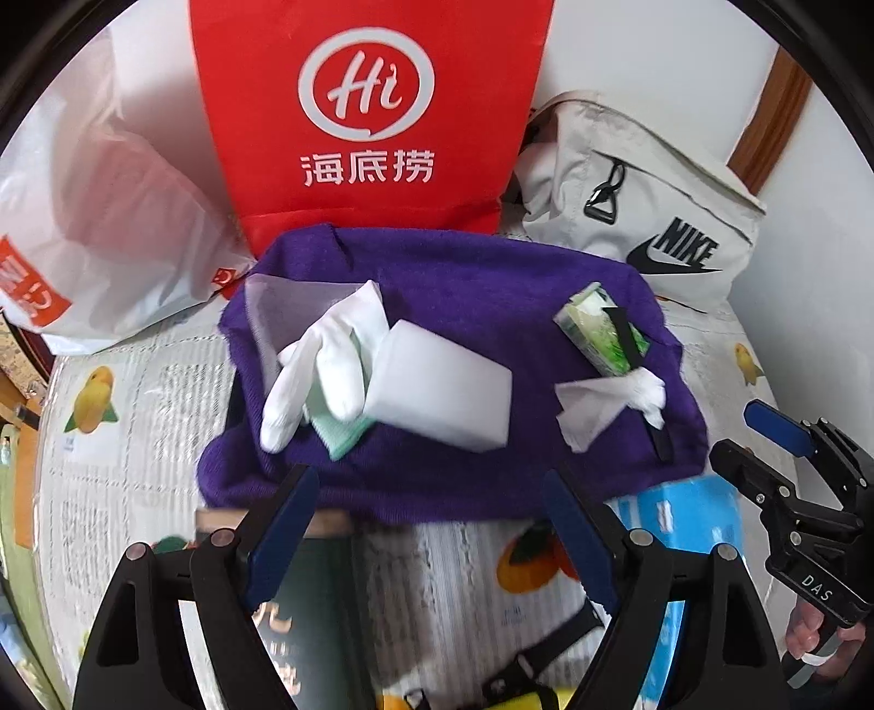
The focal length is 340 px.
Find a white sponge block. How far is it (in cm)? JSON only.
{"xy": [432, 388], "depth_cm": 17.6}
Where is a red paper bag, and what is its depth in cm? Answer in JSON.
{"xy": [350, 112], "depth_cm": 16.1}
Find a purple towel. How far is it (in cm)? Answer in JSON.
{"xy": [490, 294], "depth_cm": 27.1}
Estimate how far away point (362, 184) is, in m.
0.217
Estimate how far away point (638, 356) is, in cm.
23.9
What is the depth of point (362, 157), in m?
0.195
